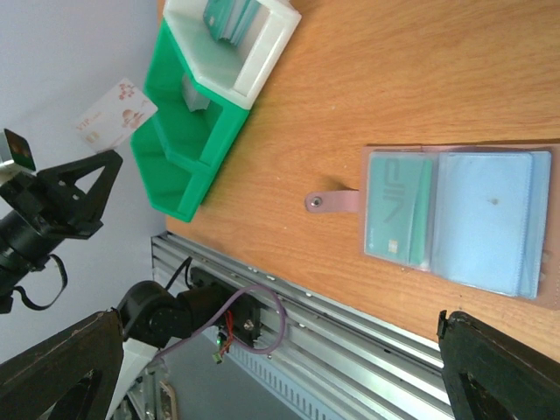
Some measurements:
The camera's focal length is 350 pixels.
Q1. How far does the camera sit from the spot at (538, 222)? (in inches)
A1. 8.3 inches

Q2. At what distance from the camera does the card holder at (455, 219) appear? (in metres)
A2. 0.250 metres

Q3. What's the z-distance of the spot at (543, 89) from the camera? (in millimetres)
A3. 211 millimetres

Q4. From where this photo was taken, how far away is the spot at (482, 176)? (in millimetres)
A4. 232 millimetres

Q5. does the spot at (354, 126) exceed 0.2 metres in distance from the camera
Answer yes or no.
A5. yes

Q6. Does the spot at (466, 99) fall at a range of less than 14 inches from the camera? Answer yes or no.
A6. yes

